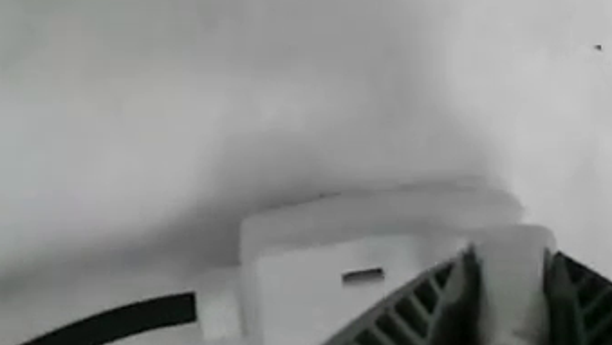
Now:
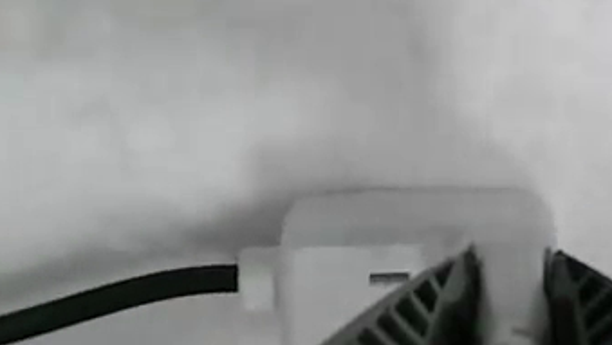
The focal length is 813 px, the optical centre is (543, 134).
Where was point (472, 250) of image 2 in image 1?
on the gripper
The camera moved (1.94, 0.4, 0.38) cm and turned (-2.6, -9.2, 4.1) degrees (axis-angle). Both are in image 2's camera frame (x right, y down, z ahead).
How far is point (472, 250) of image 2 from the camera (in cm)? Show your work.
Same point in image 1: it moves with the camera, so can't triangulate
Depth ≈ 13.2 cm
